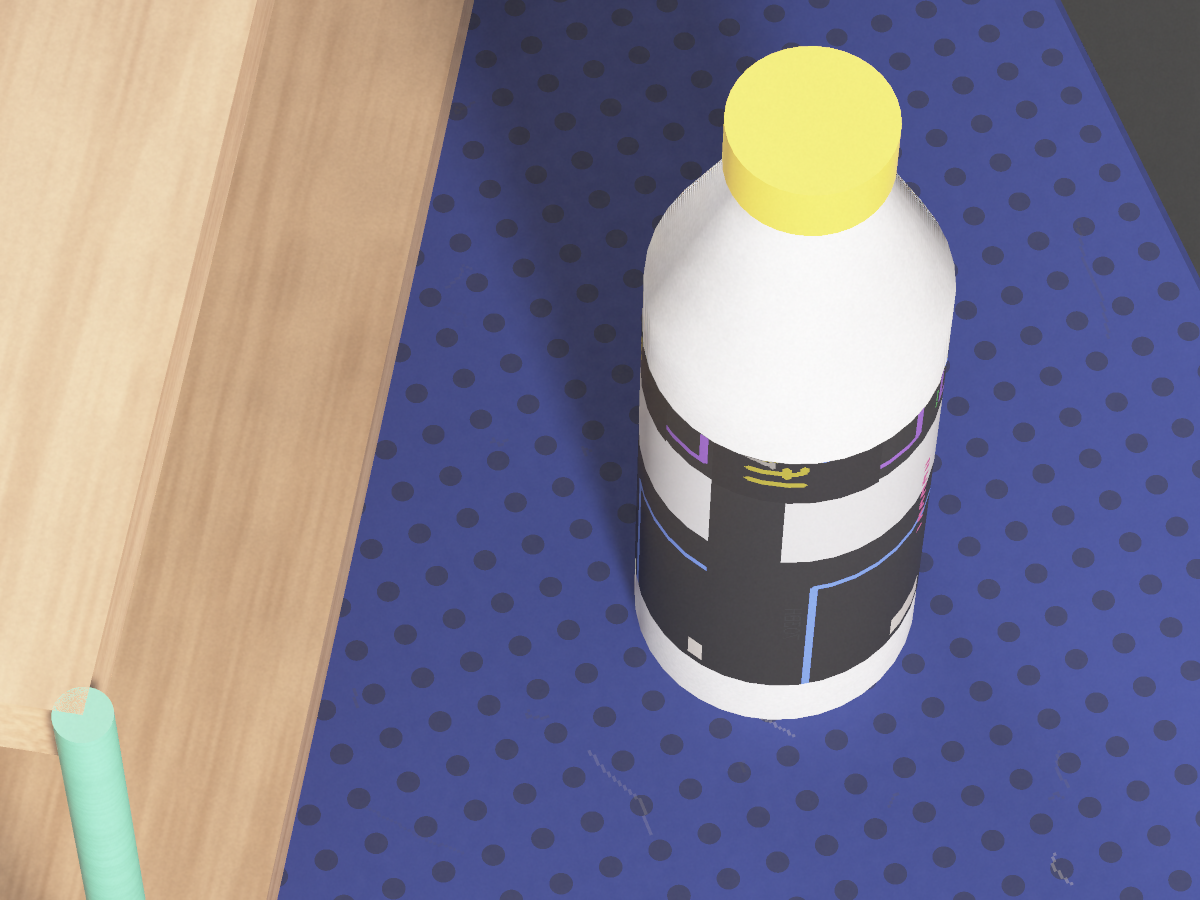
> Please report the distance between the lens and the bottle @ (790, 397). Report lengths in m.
0.900
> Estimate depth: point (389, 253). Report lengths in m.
1.041
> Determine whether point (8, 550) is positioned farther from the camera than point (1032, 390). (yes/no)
No
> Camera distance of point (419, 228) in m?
1.053
